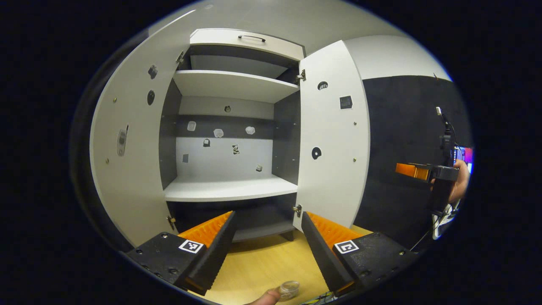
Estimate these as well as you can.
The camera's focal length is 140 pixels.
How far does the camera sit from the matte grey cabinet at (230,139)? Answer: 24.4 inches.
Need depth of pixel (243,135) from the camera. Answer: 25.4 inches.
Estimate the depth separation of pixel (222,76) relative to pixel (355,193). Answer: 4.4 inches.
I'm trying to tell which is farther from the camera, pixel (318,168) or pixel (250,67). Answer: Pixel (250,67).
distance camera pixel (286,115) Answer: 22.5 inches.
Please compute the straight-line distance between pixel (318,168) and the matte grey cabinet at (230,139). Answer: 16.7 inches.
